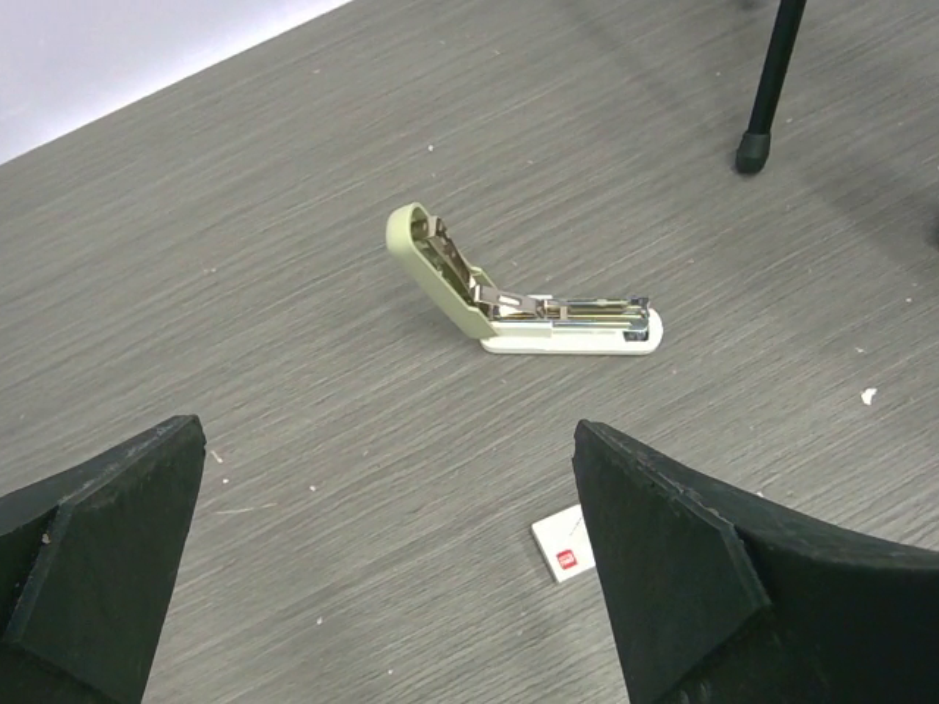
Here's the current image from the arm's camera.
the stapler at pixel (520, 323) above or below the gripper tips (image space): above
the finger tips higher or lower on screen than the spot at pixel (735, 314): lower
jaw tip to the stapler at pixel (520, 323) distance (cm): 22.9
